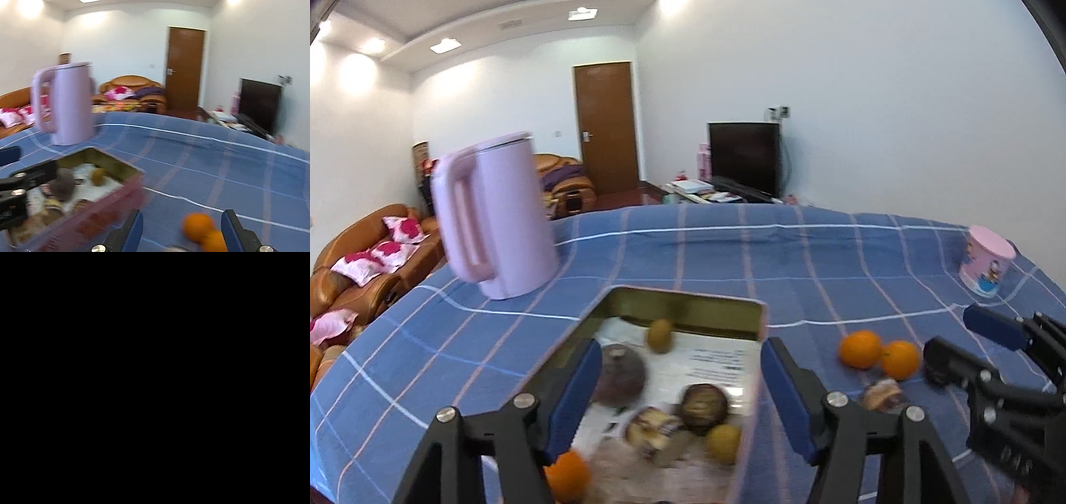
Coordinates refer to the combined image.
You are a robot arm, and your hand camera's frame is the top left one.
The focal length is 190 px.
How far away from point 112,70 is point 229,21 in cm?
273.6

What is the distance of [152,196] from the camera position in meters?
0.27

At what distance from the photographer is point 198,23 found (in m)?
3.98

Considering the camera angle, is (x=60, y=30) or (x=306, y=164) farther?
(x=60, y=30)

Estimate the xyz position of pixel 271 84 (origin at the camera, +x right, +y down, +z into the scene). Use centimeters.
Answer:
(98.2, -41.6, 138.2)

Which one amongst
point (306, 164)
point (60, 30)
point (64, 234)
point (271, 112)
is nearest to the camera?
point (64, 234)

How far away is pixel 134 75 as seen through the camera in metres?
4.24

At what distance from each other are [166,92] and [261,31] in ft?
9.39

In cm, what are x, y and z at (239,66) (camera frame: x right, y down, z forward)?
(116.2, -90.8, 239.3)

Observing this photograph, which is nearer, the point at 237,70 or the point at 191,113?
the point at 237,70

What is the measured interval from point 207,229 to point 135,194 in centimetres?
10.5

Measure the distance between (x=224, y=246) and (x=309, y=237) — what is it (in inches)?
5.77

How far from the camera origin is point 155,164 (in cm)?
36.5

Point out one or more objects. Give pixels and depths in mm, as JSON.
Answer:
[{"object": "pink tin tray", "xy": [106, 214], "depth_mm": 198}, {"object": "pink kettle", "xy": [67, 105], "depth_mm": 442}]

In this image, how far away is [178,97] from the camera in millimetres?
4472

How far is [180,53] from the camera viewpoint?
419.3cm

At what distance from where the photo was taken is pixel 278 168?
11.78 inches

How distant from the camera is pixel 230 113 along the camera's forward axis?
2.39 m
